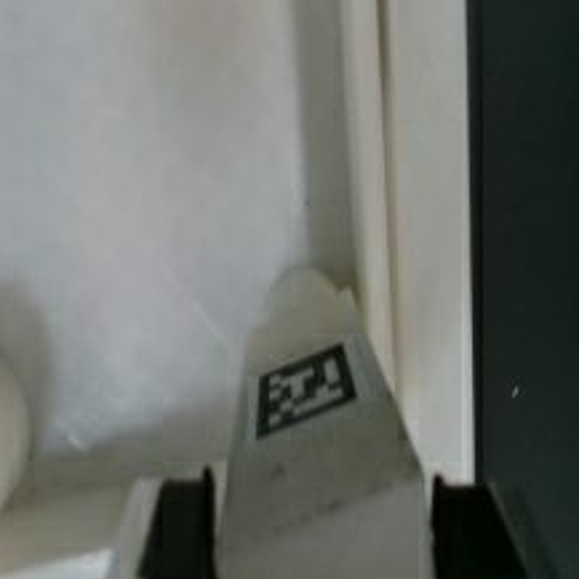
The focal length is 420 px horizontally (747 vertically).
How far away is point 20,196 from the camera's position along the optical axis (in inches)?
5.48

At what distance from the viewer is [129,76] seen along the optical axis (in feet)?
0.44

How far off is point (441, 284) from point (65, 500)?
0.13 meters

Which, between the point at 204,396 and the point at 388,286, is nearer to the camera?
the point at 388,286

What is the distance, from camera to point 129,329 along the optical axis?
14.6cm

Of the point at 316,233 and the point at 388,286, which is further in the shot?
the point at 316,233

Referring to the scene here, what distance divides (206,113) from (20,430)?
0.283ft

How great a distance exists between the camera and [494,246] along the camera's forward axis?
0.487 feet

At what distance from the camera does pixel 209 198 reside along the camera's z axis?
14.1cm

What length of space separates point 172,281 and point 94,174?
31 mm

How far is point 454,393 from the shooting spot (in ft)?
0.41

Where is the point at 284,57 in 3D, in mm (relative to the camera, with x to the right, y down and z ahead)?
(-2, -42, 136)

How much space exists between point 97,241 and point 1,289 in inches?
1.33

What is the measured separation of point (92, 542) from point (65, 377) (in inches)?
1.37

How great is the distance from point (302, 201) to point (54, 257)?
83mm

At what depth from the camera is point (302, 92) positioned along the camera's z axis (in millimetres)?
137

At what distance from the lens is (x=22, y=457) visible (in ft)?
0.47

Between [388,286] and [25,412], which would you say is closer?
[388,286]

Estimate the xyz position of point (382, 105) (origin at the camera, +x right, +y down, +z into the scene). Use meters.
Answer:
(0.025, -0.028, 0.114)

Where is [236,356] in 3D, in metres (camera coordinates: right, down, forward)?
(-0.019, 0.013, 0.148)

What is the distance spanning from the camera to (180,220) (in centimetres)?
14.1
